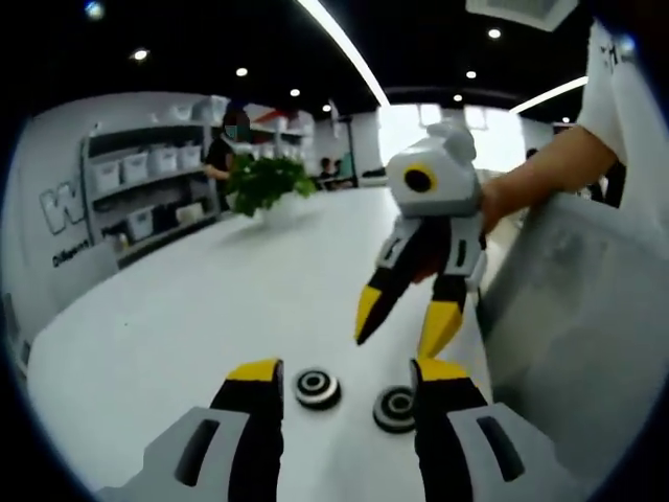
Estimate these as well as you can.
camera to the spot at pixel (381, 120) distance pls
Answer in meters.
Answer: About 4.394 meters.
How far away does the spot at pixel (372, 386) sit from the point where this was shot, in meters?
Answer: About 0.186 meters.
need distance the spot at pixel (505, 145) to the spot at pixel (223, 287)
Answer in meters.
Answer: About 5.519 meters.
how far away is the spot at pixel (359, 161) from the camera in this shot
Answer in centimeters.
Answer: About 488.9 centimeters.
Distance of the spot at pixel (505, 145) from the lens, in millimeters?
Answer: About 3457 millimeters.
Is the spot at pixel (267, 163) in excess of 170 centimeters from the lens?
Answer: No.
